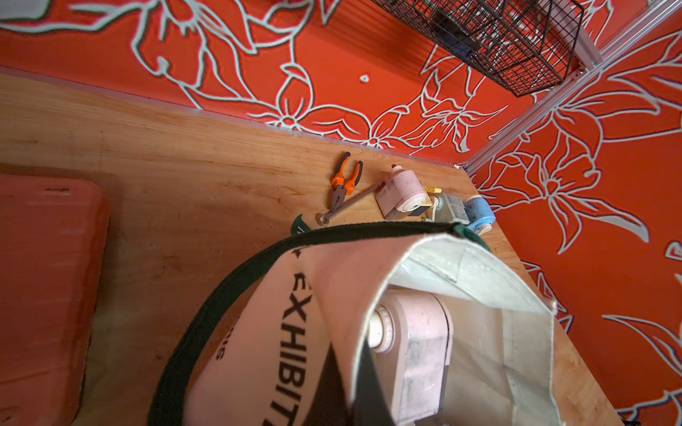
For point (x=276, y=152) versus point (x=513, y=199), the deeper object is point (x=513, y=199).
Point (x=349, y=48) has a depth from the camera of 412 mm.
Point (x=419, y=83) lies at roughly 517 mm from the camera.
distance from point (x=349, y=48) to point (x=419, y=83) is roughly 186 mm
